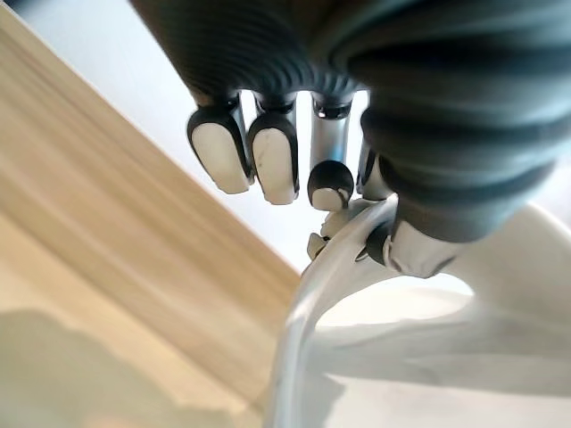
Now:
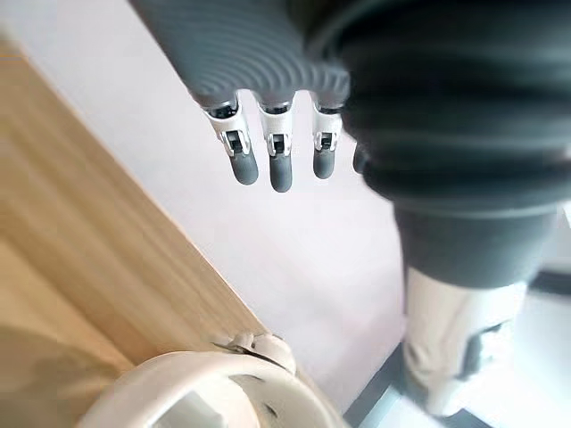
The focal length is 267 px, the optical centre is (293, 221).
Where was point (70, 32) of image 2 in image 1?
[166, 85]
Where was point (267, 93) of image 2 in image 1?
on the gripper
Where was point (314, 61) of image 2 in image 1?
on the gripper
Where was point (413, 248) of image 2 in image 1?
on the gripper
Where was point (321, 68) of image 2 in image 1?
on the gripper
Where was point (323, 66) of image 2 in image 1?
on the gripper
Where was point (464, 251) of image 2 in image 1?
on the gripper
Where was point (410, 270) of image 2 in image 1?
on the gripper
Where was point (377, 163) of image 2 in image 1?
on the gripper
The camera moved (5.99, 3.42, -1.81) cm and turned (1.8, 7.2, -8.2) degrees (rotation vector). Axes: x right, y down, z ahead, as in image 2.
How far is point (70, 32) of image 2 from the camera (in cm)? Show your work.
Match in image 1: (166, 85)
Lens distortion: small
Corrected for the turn = (166, 85) rotated by (-1.8, -7.2, 8.2) degrees = (147, 67)
Parallax in x = 147 - 70 = 77 px
Pixels from centre = 147 - 293 = -146 px
Depth = (focal length * move right - pixels from centre * move ahead) / parallax = (267 * 5.99 - (-146) * (-1.81)) / 77 = (1599.33 - 264.26) / 77 = 1335.07 / 77 = 17.3 cm
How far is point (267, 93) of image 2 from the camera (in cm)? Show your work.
Match in image 1: it moves with the camera, so can't triangulate
Depth by eye ≈ 7.8 cm
